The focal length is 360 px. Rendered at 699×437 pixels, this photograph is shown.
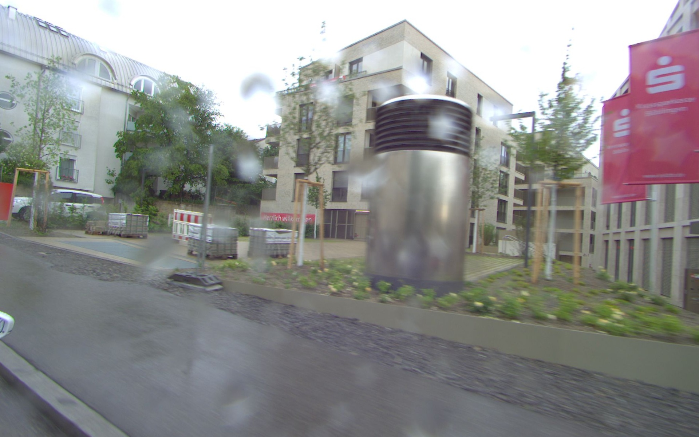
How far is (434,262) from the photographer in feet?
18.5

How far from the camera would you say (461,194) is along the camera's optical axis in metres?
5.79

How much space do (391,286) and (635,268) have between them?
2596 centimetres

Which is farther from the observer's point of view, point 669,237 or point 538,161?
point 669,237

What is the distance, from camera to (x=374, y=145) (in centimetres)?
672

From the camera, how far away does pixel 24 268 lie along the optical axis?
6.19m

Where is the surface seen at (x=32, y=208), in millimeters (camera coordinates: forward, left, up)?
(12106, 10722, 645)

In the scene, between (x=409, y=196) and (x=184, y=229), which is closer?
(x=409, y=196)

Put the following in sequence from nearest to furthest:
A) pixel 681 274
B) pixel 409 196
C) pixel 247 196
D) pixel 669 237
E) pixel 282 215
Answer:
pixel 409 196, pixel 681 274, pixel 669 237, pixel 282 215, pixel 247 196

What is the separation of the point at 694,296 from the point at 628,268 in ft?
37.4

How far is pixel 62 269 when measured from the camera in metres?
6.57

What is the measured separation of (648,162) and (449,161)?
475 cm

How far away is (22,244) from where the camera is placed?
8.82 metres

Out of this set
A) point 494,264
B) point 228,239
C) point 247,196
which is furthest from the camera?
point 247,196

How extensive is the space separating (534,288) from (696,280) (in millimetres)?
15068

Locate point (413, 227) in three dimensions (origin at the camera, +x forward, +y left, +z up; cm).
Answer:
(566, -97, 1)

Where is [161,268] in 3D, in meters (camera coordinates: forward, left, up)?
(7.50, 3.97, -0.80)

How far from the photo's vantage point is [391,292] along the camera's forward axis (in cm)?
565

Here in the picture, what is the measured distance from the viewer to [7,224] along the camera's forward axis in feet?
38.1

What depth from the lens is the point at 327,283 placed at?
6.22m

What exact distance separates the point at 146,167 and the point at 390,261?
97.4 ft

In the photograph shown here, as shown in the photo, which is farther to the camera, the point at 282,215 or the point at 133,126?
the point at 133,126

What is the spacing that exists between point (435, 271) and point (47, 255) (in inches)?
330
